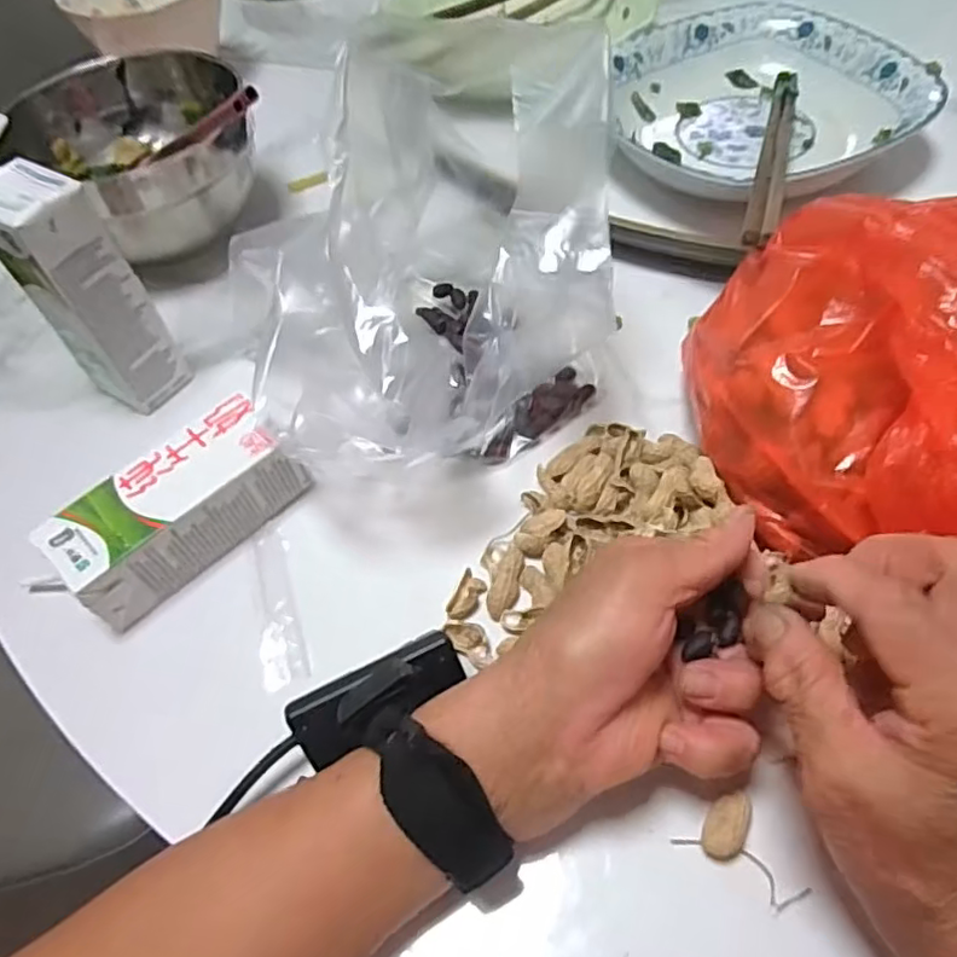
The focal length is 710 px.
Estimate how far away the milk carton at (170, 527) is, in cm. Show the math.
Edges: (67, 592), (269, 437)
Actual span: about 12.4 cm
Apparent span = sqrt((269 - 67)^2 + (592 - 437)^2) = 255 px
Depth = focal length * actual span / apparent span = 710 * 12.4 / 255 = 34.5 cm
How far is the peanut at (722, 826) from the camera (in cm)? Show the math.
Edges: (735, 790), (717, 862)
Actual span: about 2.8 cm
Apparent span = sqrt((735 - 717)^2 + (862 - 790)^2) = 74 px
Depth = focal length * actual span / apparent span = 710 * 2.8 / 74 = 26.9 cm
